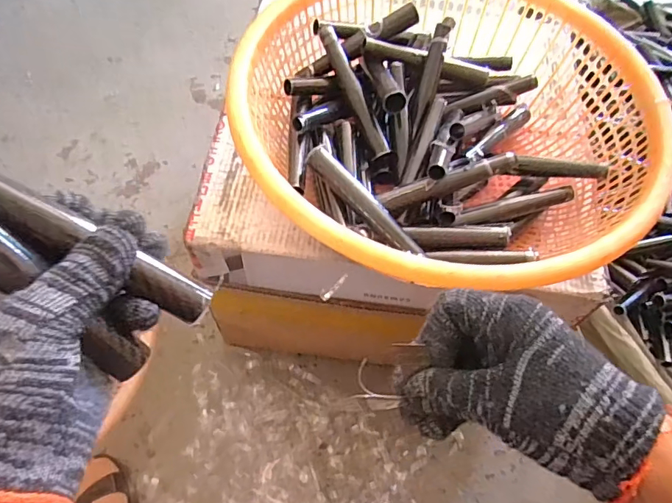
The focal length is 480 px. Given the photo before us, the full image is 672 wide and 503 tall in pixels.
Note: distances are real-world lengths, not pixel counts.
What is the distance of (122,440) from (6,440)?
22.19 inches

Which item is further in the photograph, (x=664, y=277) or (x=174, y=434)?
(x=664, y=277)

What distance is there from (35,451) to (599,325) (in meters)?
0.77

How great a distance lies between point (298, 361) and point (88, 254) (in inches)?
21.93

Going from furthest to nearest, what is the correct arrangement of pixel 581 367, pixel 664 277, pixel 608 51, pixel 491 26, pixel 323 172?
pixel 664 277 → pixel 491 26 → pixel 608 51 → pixel 323 172 → pixel 581 367

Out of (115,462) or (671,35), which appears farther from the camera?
(671,35)

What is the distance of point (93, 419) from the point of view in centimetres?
22.3

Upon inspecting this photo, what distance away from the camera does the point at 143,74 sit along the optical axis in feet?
3.37

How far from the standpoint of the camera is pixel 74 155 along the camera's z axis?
2.989ft

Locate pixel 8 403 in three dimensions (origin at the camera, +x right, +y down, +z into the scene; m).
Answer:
(-0.125, 0.058, 0.183)

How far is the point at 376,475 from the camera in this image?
0.65 m

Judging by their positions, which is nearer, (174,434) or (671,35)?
(174,434)

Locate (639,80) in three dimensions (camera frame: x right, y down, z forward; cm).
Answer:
(29.7, -16.6, 47.4)

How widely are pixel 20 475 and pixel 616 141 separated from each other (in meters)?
0.55

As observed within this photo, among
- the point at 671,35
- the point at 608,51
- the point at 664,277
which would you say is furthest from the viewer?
the point at 671,35

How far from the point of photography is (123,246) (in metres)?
0.23

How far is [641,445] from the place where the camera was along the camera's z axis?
0.653ft

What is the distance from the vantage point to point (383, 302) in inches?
21.44

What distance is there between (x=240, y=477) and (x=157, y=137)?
64.7 cm

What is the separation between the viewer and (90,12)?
3.650 feet

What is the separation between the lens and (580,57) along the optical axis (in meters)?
0.53

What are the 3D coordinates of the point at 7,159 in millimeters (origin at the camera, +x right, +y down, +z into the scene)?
(-596, -166, 897)

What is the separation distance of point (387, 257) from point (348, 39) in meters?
0.29
